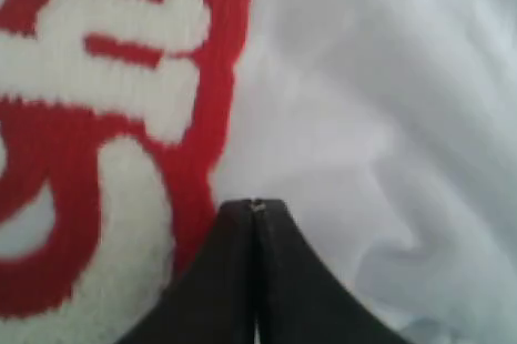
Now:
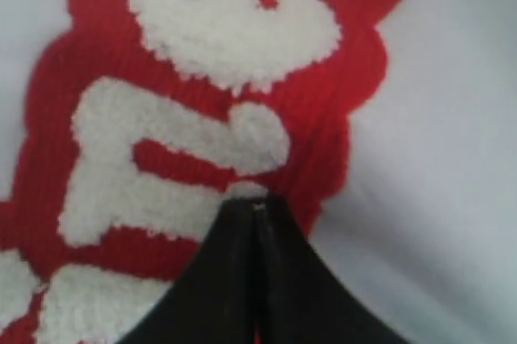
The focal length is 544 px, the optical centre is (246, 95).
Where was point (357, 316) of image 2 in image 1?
on the gripper
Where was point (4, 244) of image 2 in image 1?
out of view
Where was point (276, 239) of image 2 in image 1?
on the gripper
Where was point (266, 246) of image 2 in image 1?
on the gripper
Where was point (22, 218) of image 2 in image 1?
out of view
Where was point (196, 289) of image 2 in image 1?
on the gripper
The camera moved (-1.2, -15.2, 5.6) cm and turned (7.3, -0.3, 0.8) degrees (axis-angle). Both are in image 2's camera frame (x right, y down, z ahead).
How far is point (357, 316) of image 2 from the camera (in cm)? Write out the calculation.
Match in image 1: it moves with the camera, so can't triangulate
Estimated depth ≈ 7.3 cm
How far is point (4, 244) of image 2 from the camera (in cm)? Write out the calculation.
Match in image 1: out of view, so can't triangulate
Estimated depth ≈ 11.4 cm
